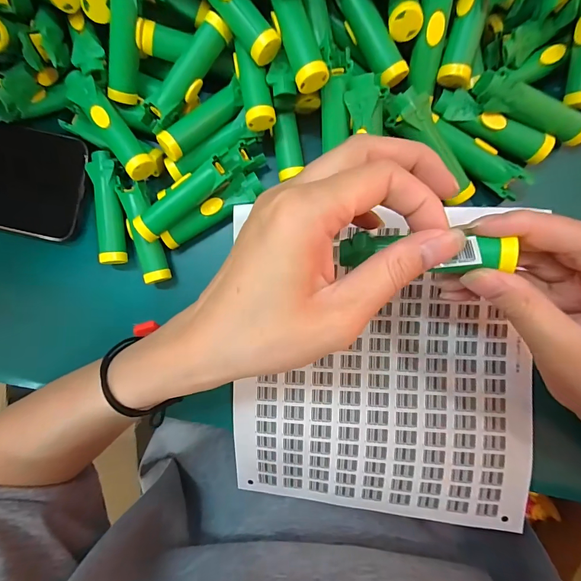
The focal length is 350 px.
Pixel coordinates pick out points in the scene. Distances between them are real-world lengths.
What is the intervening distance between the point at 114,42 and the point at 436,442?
34.8 centimetres

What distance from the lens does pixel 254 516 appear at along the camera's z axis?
0.30 meters

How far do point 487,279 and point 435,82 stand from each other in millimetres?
148

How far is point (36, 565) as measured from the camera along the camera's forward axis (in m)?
0.19

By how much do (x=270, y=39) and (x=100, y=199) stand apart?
0.15m

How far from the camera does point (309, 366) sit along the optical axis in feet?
0.84

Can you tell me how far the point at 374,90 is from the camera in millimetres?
210

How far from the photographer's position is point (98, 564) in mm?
215

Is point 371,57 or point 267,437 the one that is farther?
point 267,437

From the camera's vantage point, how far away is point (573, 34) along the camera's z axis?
0.23 m

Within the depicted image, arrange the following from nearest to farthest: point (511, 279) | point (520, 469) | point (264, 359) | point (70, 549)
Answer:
1. point (264, 359)
2. point (511, 279)
3. point (70, 549)
4. point (520, 469)

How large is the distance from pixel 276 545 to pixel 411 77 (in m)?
0.34

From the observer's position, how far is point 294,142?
0.804 ft

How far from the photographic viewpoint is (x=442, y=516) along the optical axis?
0.869ft

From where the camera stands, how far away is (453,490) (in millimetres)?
260

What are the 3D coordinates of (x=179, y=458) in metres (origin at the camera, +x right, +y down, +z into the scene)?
(-0.130, 0.195, 0.396)

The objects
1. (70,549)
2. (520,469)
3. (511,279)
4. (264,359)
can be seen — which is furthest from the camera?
(520,469)

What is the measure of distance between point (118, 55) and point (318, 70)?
0.14 m

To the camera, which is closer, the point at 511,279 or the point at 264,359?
the point at 264,359

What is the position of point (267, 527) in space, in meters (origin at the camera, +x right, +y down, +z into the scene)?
(-0.020, 0.196, 0.288)

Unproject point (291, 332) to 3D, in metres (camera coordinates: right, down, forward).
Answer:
(0.000, 0.016, 0.136)

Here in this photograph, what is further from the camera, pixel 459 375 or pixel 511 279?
pixel 459 375

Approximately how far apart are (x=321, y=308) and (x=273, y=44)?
170mm
